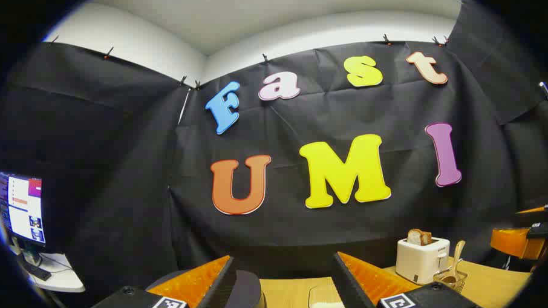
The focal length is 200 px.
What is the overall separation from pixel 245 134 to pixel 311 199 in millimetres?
478

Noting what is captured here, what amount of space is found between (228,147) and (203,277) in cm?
86.8

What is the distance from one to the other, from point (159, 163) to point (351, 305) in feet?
3.52

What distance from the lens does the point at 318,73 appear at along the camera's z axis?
877mm

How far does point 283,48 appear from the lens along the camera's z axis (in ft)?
4.98

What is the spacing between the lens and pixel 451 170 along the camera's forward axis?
19.37 inches

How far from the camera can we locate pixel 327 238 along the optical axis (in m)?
0.61

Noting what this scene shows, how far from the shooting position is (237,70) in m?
1.14

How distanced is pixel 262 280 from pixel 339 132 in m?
0.75

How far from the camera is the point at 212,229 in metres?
0.76

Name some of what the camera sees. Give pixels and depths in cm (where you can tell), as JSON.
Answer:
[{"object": "monitor", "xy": [20, 206]}, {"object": "white toaster", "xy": [420, 259], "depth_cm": 33.3}, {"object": "wire chopstick holder", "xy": [452, 279]}]

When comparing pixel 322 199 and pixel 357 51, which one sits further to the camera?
pixel 357 51

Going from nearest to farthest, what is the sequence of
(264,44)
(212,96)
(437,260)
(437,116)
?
(437,260)
(437,116)
(212,96)
(264,44)

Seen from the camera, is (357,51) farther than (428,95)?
Yes

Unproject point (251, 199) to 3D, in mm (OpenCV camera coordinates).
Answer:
(-96, 211, 769)

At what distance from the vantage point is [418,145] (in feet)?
1.93

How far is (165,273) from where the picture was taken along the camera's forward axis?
25.78 inches

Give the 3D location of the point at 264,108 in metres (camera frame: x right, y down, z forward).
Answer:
(-0.052, -0.264, 0.942)
